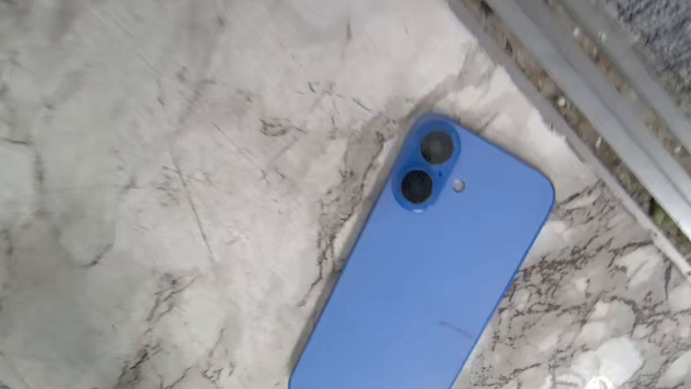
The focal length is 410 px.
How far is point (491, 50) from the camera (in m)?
0.181
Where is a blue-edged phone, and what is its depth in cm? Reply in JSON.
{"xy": [461, 208], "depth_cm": 18.3}
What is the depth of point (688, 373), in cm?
19.4
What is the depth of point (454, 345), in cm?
19.2
